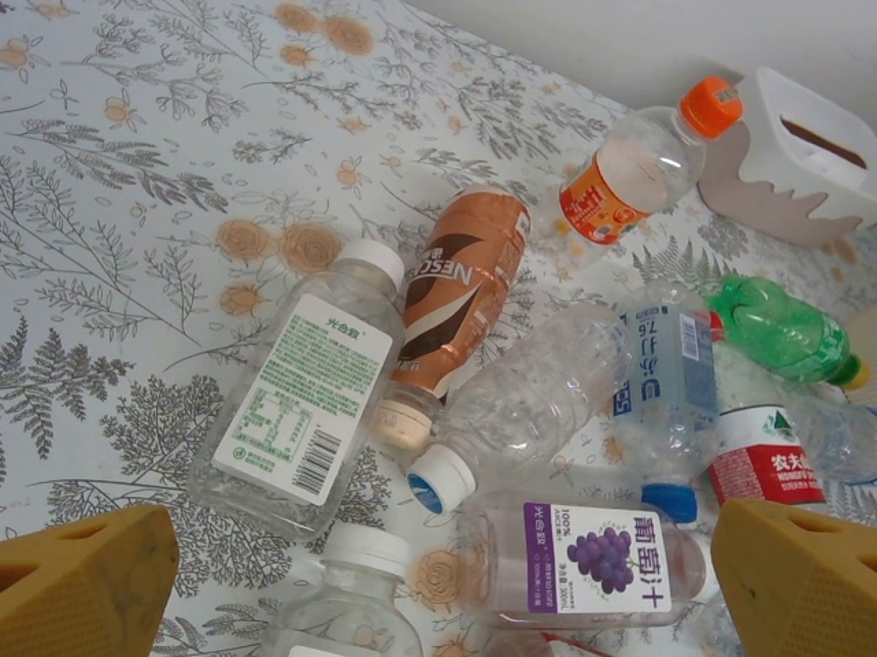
[request] If image x increased to the left instead, would the x of the white-labelled bottle at (276, 459) minus the x of the brown bottle at (467, 267) be negative or positive? Return JSON.
[reply] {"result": "positive"}
[request] Facing the camera, which way do I nudge the brown bottle at (467, 267) so it gets nearer the white-labelled bottle at (276, 459), my left or right? Return JSON.
[reply] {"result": "right"}
